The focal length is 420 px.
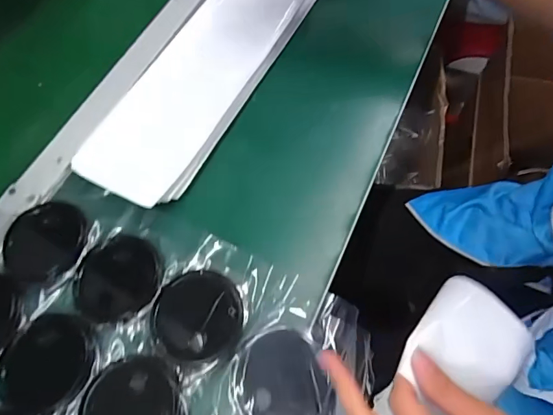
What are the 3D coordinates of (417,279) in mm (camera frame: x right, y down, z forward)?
(202, 102, 601)

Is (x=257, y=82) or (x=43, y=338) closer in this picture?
(x=43, y=338)

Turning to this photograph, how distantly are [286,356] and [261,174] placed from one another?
0.228 metres

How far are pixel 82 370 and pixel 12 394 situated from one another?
56 mm

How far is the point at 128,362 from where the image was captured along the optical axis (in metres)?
0.350

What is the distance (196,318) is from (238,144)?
0.651 ft

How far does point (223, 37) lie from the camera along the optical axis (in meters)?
0.501

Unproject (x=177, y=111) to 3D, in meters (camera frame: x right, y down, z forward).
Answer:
(-0.123, -0.120, 0.514)

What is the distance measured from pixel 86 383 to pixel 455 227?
42.6cm

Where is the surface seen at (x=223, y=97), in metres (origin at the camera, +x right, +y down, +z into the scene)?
(-0.067, -0.139, 0.521)

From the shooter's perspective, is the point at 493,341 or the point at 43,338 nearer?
the point at 493,341

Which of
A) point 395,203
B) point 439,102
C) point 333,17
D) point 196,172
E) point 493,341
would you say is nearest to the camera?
point 493,341

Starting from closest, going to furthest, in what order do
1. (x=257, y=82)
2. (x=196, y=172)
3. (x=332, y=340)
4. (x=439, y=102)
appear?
1. (x=332, y=340)
2. (x=196, y=172)
3. (x=257, y=82)
4. (x=439, y=102)

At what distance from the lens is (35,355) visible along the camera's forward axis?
1.184 feet

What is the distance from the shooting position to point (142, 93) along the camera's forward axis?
1.603 ft

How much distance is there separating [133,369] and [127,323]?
3.9 centimetres

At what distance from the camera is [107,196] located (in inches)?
16.45

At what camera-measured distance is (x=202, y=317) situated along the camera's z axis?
0.367 metres

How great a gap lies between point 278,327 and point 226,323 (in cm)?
4.6

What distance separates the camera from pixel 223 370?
1.132ft

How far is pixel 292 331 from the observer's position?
0.355 metres

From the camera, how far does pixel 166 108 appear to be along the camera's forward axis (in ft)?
1.668

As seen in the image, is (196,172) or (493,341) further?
(196,172)
